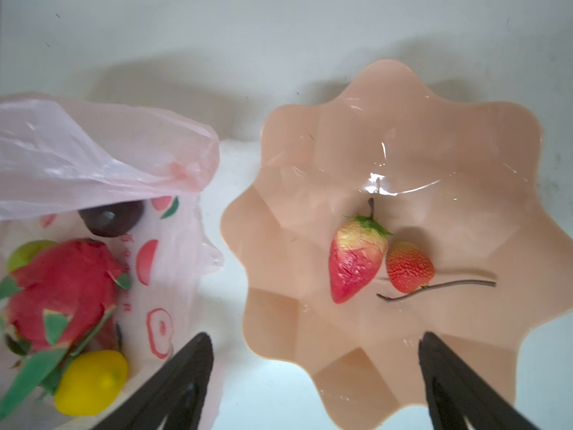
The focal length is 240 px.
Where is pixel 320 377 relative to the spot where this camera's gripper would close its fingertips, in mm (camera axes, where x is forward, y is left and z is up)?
(110, -20, -80)

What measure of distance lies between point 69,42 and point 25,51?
0.384 feet

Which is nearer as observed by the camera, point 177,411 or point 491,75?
point 177,411

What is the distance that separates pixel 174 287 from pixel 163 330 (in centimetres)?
5.6

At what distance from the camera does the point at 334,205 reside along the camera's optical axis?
0.798 ft

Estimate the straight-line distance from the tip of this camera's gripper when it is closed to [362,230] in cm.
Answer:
12.4

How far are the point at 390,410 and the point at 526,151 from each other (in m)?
0.19

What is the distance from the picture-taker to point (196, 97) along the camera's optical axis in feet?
1.06

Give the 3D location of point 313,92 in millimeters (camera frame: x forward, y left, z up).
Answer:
(262, -31, 126)

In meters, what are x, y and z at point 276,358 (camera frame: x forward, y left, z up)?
(0.209, 0.007, -0.114)

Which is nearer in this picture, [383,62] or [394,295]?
[383,62]

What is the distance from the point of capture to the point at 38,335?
0.943 feet

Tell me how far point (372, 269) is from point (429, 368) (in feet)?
0.36

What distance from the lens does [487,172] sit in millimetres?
169

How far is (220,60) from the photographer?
0.31 m

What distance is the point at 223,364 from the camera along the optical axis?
297mm

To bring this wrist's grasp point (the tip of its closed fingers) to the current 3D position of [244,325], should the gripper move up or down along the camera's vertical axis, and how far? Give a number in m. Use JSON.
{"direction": "down", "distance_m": 0.040}

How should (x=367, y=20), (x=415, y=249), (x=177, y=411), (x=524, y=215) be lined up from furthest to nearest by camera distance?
(x=367, y=20) > (x=415, y=249) > (x=524, y=215) > (x=177, y=411)

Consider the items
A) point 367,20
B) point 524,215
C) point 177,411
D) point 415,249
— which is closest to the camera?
point 177,411

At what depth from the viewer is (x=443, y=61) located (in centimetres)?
21.3

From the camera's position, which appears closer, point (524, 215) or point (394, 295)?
point (524, 215)

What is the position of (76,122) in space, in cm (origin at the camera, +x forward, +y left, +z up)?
(18.2, 14.4, 6.0)

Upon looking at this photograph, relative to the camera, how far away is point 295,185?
0.827 ft

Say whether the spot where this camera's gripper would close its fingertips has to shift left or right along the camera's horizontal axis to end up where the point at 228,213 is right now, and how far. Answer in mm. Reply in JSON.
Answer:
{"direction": "left", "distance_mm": 61}

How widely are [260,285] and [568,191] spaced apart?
0.27 meters

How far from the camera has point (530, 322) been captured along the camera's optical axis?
14.5 centimetres

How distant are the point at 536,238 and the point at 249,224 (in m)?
0.22
